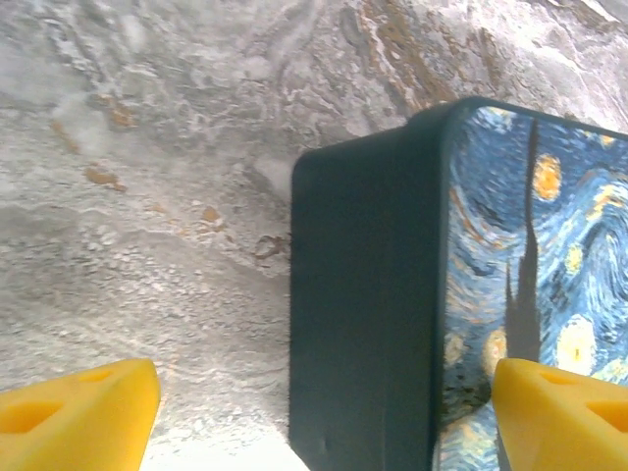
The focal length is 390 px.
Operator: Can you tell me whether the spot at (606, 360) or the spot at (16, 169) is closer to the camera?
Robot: The spot at (16, 169).
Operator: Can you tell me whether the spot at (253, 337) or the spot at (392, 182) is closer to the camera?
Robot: The spot at (392, 182).
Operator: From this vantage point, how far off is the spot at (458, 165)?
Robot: 0.083 m.
